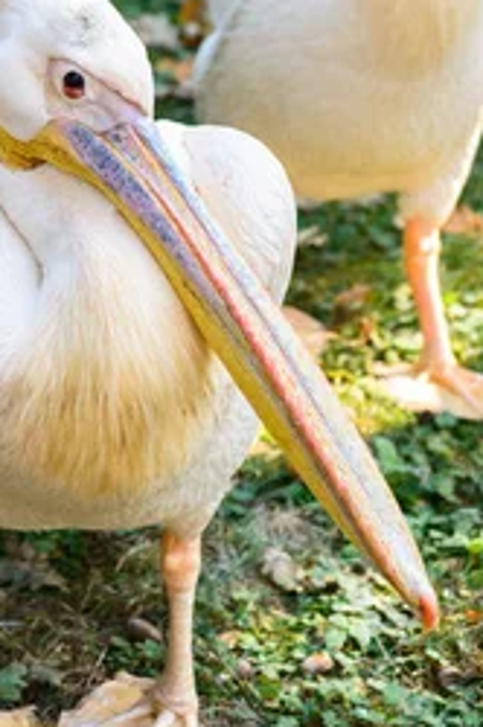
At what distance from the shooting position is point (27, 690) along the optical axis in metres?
3.33

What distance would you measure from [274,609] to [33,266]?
95 centimetres

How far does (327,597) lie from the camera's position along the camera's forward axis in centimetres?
353

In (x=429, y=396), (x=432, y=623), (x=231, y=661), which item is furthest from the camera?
(x=429, y=396)

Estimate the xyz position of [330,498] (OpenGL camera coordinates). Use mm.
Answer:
(117, -178, -2608)

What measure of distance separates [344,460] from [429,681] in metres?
0.88

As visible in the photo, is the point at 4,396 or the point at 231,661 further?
the point at 231,661

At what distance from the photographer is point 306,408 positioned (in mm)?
2605

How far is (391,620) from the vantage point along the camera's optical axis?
11.4ft

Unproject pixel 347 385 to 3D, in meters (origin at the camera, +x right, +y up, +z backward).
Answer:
(0.22, -0.05, -4.16)

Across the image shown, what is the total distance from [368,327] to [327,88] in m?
0.74

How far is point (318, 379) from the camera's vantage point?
266 cm

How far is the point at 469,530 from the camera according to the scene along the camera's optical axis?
3713 mm

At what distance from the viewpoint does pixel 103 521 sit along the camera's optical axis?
9.47 feet

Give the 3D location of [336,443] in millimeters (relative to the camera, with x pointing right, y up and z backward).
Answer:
(125, -106, -2619)

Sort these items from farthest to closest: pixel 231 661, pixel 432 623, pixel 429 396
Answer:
pixel 429 396 → pixel 231 661 → pixel 432 623

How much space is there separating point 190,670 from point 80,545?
52 centimetres

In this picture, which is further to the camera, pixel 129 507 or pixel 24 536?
pixel 24 536

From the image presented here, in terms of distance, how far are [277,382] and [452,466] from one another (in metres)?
1.39

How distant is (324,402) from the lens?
8.65 ft

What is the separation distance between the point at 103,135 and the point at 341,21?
1.15 m

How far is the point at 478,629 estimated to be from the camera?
11.4ft

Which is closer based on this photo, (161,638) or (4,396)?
(4,396)
